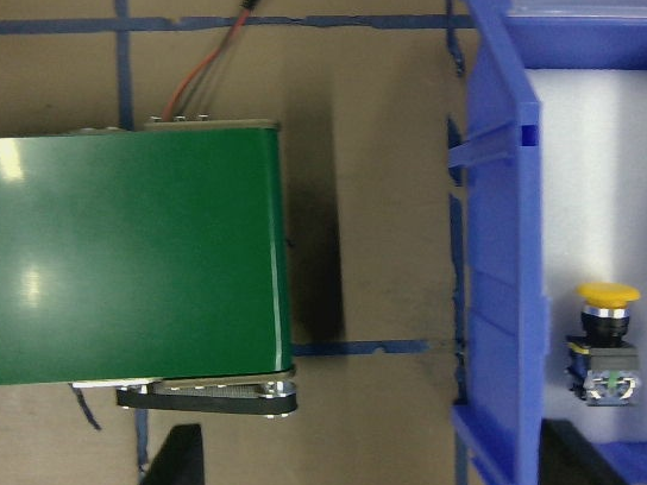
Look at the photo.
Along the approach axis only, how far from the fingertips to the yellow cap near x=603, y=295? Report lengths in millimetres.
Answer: 197mm.
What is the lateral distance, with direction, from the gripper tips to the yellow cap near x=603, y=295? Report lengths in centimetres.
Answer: My estimate is 16cm to the right.
